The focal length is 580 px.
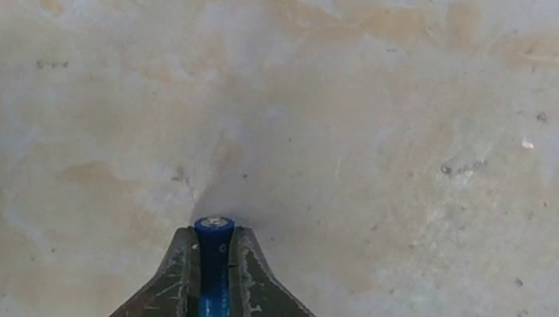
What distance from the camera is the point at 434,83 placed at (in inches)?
5.75

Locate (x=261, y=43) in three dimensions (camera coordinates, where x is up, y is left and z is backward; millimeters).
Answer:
(29, 5, -146)

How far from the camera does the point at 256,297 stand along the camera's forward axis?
97 mm

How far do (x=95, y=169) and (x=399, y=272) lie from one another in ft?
0.28

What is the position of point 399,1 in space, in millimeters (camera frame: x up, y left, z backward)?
(38, -29, -143)

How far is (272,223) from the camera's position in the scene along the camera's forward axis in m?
0.15

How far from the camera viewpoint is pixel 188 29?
0.15 m

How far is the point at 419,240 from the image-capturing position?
15.4 cm

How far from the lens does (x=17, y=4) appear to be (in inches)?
5.74

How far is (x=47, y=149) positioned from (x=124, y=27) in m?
0.04

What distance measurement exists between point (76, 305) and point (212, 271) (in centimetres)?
5.2

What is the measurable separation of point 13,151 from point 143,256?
46mm

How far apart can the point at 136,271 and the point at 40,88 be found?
56 mm

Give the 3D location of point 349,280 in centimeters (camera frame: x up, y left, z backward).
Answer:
(-3.3, -1.8, -15.7)

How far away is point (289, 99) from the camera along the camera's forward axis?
14.8 cm

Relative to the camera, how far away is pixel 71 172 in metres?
0.15

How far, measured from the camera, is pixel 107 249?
15.8 centimetres

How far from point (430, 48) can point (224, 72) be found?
5.1 centimetres
